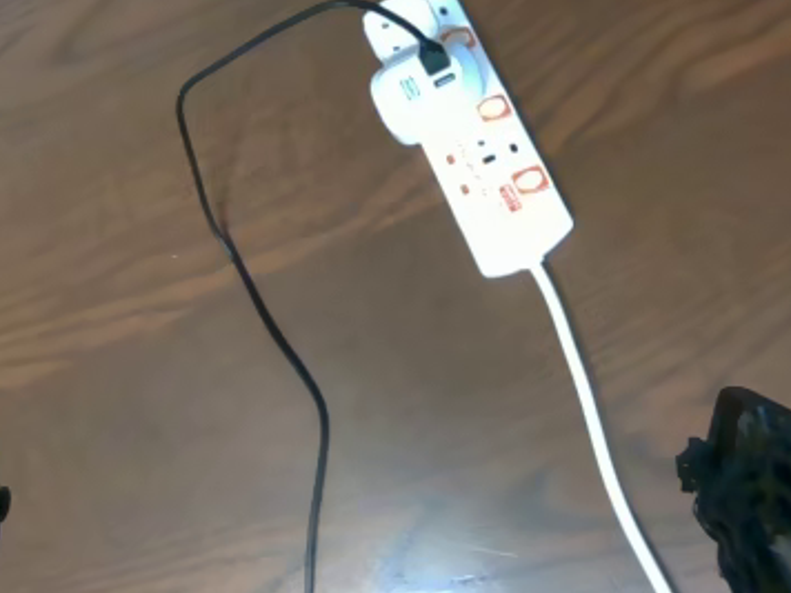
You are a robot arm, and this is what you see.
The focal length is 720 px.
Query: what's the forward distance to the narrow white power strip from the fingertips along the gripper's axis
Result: about 371 mm
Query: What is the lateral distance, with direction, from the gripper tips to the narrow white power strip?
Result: right: 81 mm
